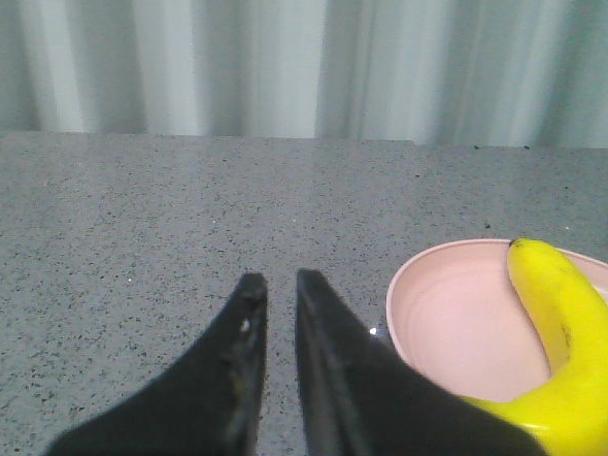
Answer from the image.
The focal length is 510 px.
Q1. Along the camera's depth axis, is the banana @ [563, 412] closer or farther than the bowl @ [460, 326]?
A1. Closer

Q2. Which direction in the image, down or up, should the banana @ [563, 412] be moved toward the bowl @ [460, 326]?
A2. Up

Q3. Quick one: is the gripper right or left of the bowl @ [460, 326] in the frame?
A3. Left

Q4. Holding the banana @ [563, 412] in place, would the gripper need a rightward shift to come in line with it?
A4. Yes

